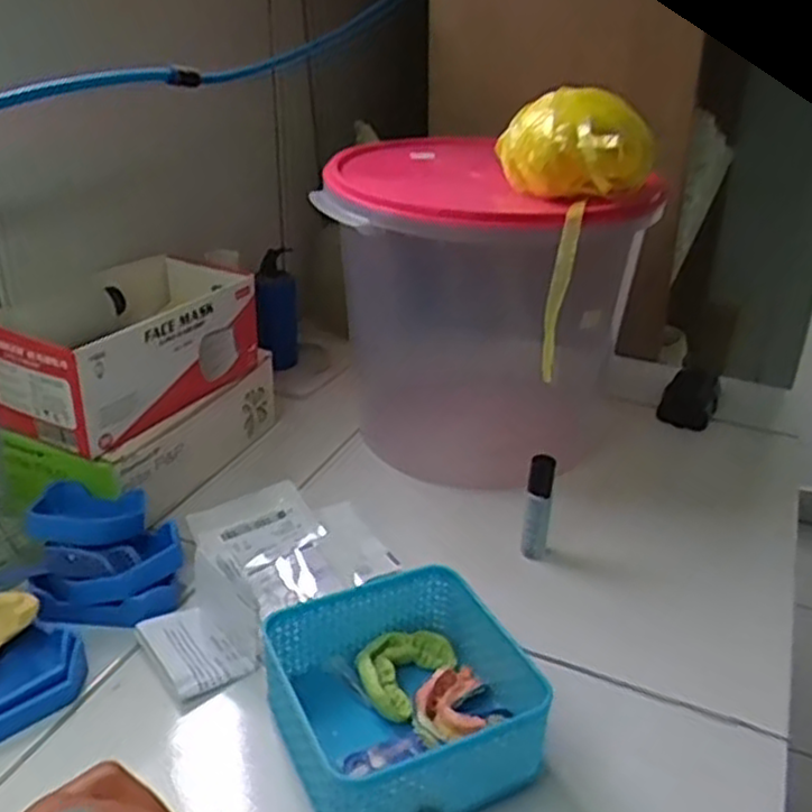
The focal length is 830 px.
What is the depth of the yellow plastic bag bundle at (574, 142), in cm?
61.3
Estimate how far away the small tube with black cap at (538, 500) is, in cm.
62.9
